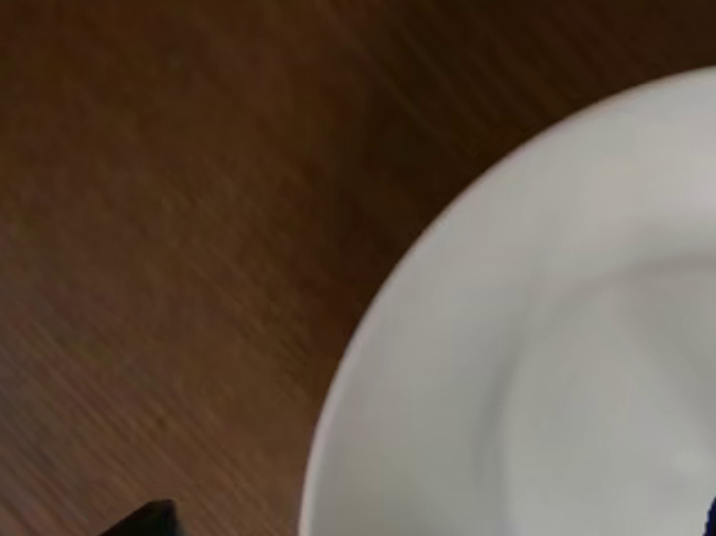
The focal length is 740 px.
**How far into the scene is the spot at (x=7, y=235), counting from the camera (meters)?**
Maybe 0.194 meters.

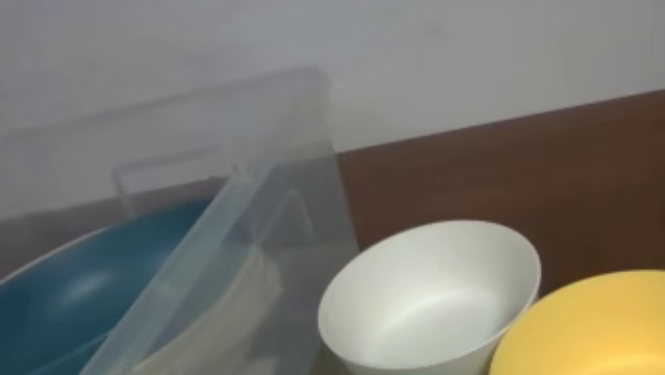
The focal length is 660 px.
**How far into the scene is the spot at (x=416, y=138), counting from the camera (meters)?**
Maybe 0.633 meters.

